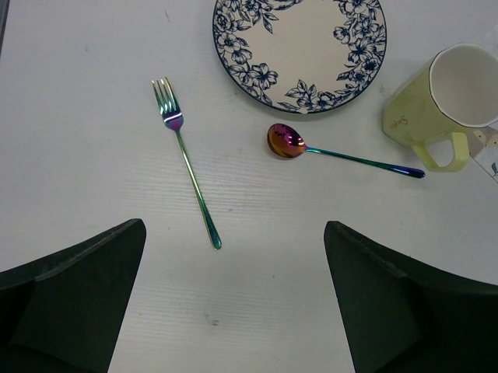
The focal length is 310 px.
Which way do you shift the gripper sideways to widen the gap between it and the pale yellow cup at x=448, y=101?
left
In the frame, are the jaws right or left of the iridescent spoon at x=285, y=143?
left
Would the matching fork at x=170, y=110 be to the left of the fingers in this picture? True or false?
true
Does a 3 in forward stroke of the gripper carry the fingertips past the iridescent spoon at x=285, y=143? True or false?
false
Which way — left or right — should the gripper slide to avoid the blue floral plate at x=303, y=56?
left
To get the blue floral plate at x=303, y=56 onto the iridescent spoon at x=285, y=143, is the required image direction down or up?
down
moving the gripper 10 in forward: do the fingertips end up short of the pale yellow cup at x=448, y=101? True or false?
false
